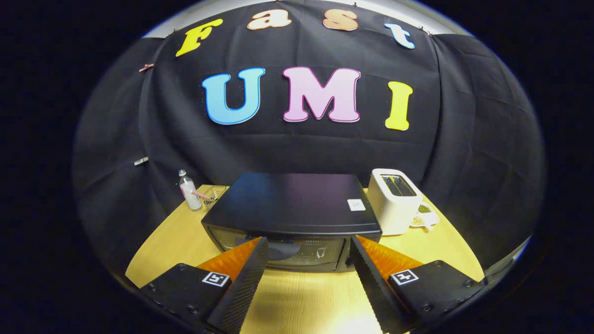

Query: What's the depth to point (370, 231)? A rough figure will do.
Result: Approximately 211mm.
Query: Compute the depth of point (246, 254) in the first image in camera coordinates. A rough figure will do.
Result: 106mm.
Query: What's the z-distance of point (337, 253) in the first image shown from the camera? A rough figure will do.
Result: Approximately 236mm.
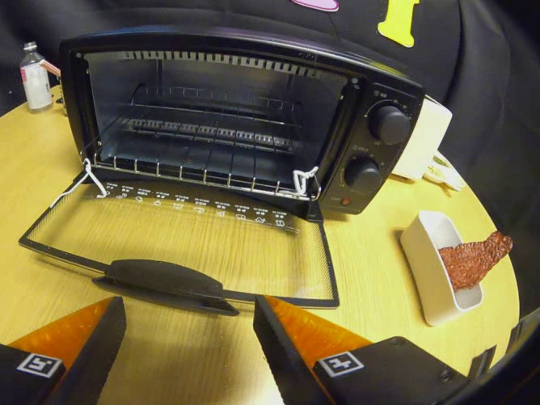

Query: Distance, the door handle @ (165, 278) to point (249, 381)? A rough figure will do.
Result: The distance is about 113mm.
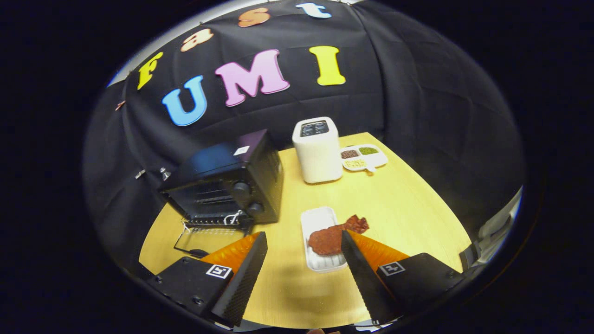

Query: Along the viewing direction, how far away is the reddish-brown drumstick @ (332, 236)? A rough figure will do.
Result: 233mm.
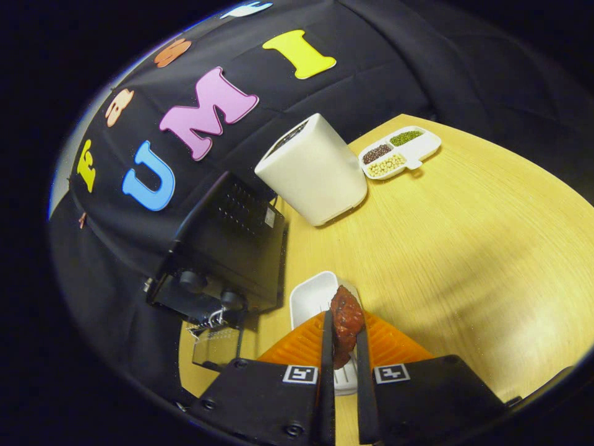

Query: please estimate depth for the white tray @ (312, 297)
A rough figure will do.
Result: Maybe 227mm.
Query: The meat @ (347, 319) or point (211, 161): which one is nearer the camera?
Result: Going with the meat @ (347, 319).
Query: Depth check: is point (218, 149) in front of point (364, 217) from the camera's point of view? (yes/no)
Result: No
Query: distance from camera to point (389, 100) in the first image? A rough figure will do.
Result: Roughly 715mm from the viewpoint.
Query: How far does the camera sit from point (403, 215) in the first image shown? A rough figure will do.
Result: 341mm.
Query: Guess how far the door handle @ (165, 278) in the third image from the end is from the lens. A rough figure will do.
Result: It's roughly 177mm from the lens.
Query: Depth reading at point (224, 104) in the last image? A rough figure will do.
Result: Estimated at 599mm.
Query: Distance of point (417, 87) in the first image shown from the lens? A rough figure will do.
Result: I'd estimate 660mm.
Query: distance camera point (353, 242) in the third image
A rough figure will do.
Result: 113mm or so.
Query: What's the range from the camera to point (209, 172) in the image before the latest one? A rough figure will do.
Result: About 274mm from the camera.
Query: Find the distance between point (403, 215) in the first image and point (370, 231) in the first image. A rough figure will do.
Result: It comes to 210mm.
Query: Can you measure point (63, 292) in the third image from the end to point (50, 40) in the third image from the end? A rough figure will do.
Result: roughly 833mm
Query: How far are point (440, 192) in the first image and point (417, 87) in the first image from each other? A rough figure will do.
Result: About 775mm, straight-line.
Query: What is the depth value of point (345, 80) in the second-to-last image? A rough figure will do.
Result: That's 675mm.
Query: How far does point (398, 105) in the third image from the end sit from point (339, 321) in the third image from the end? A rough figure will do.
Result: Around 218mm.
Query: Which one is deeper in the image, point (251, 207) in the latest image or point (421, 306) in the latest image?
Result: Point (251, 207) in the latest image is further.
